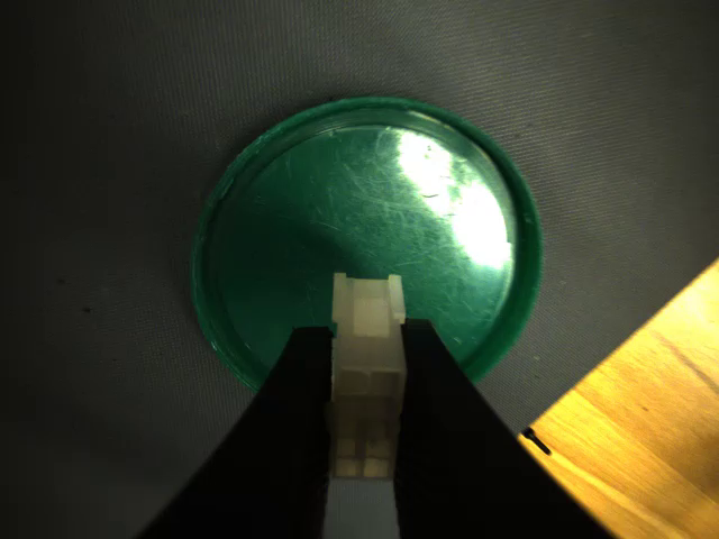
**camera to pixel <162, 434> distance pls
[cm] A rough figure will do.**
18 cm

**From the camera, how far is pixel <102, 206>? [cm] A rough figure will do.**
15 cm

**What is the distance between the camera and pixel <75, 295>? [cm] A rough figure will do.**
16 cm

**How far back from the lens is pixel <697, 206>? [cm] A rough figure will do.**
17 cm

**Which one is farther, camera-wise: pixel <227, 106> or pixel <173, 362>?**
pixel <173, 362>

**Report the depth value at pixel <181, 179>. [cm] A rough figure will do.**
15 cm

